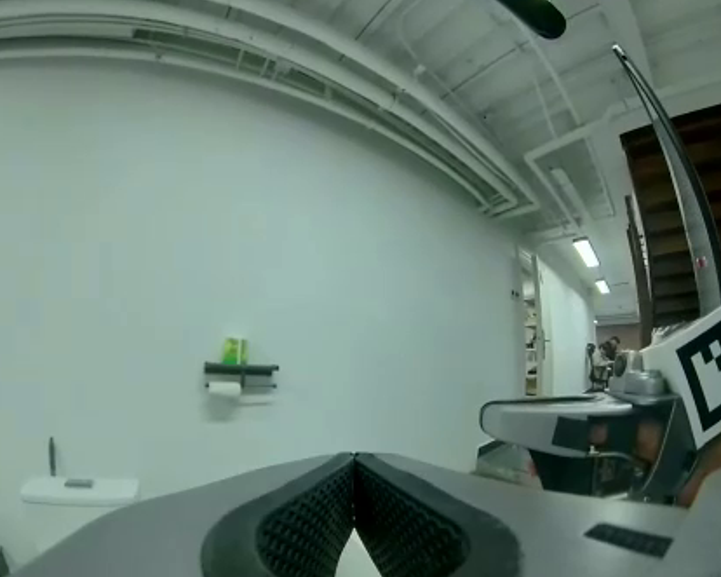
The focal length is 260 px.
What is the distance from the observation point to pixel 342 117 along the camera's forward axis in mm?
1630

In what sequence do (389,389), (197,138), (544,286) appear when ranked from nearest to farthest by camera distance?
(197,138) < (389,389) < (544,286)

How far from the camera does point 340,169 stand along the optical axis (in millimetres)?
1522

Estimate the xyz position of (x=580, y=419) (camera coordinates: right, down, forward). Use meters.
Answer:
(0.145, 0.081, 0.129)

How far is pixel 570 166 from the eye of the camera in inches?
79.01

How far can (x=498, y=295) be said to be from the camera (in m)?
2.39

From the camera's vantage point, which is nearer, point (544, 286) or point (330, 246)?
point (330, 246)

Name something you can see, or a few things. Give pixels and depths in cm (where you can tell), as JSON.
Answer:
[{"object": "white wall", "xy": [107, 229]}, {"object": "toilet paper roll", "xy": [223, 389], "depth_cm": 85.4}]

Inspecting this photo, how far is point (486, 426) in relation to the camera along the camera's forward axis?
178mm

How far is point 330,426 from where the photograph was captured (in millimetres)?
1163

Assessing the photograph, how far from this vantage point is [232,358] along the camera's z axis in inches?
35.93

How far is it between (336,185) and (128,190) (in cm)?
104.1

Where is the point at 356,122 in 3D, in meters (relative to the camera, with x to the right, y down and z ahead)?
(-0.025, -1.148, 1.698)

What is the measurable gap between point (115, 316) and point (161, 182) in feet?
1.93

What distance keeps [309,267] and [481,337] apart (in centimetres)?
157.9

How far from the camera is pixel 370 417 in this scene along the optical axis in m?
1.30

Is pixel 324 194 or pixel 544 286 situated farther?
pixel 544 286

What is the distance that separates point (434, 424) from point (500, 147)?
2.30 meters
